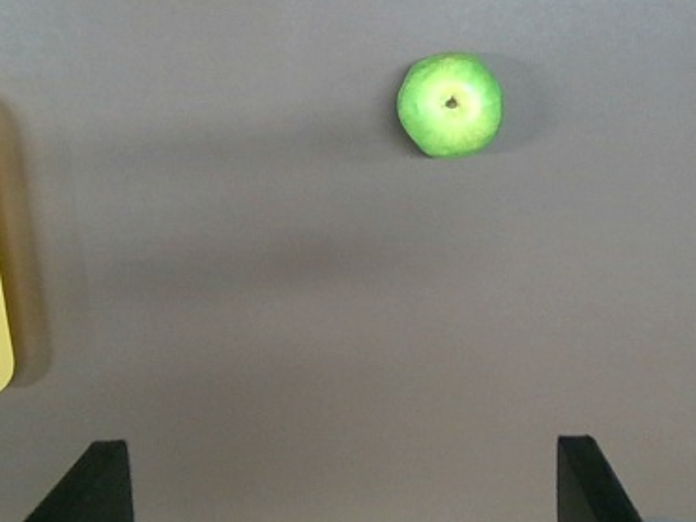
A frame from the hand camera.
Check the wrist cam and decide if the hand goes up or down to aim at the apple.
up
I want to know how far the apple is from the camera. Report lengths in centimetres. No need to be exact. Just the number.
51
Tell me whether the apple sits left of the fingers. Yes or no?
no
